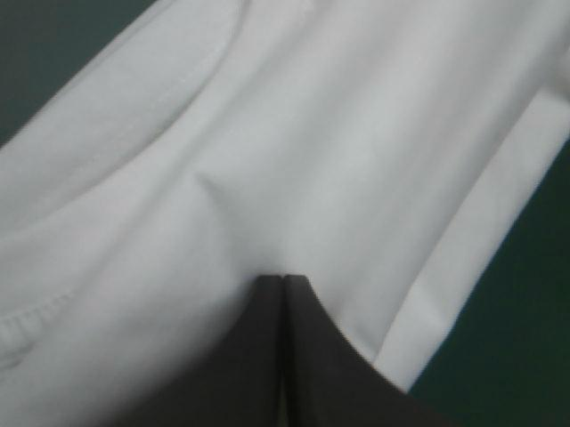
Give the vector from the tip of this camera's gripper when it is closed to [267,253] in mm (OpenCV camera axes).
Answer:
(-6, -14, 5)

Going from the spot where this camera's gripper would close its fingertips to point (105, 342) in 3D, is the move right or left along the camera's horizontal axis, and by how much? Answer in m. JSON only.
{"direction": "left", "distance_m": 0.044}

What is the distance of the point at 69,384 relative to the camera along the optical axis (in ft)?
0.346

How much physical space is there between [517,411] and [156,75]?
0.183 m

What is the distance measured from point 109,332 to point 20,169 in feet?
0.143

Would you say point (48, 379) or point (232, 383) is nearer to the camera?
point (232, 383)

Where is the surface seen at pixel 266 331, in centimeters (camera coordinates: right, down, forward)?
(-0.3, 2.8, 8.7)

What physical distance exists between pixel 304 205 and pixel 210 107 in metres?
0.039

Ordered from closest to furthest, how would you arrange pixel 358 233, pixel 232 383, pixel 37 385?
1. pixel 232 383
2. pixel 37 385
3. pixel 358 233

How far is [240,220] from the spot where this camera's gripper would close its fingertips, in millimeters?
27

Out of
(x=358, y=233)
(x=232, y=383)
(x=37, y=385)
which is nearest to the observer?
(x=232, y=383)

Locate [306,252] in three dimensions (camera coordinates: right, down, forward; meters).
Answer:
(0.008, 0.018, 0.130)

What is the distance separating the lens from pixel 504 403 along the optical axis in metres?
0.173

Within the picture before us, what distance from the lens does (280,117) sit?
123 mm

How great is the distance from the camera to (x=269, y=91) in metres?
0.123

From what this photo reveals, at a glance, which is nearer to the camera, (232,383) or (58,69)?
(232,383)

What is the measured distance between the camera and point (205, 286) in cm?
11.8

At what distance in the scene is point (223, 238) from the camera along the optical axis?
0.119 m

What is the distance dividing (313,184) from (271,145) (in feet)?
0.061

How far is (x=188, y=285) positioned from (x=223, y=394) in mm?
52

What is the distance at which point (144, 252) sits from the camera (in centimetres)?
11.0

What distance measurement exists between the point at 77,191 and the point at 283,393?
69mm

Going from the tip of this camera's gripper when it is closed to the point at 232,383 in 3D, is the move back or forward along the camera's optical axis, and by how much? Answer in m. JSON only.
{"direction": "back", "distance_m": 0.051}

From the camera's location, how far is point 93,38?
11.3cm

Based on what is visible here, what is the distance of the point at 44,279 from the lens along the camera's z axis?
0.105 metres

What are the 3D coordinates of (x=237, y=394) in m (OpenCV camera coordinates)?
(-0.007, 0.030, 0.066)

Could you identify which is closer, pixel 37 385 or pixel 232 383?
pixel 232 383
